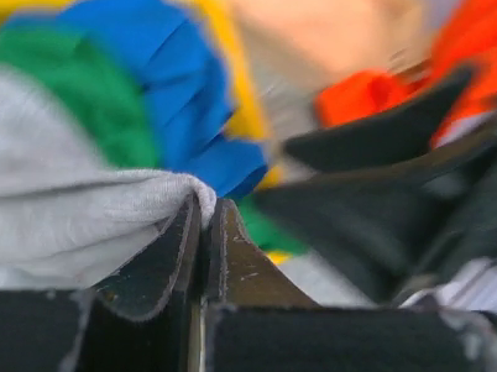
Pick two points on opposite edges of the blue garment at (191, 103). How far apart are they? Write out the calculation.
True size ~ 19.1 cm
Endpoints: (77, 1), (265, 169)
Size in the image = sqrt((265 - 77)**2 + (169 - 1)**2) = 252 px
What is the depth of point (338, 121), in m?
0.538
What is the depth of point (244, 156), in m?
0.395
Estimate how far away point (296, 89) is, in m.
0.558
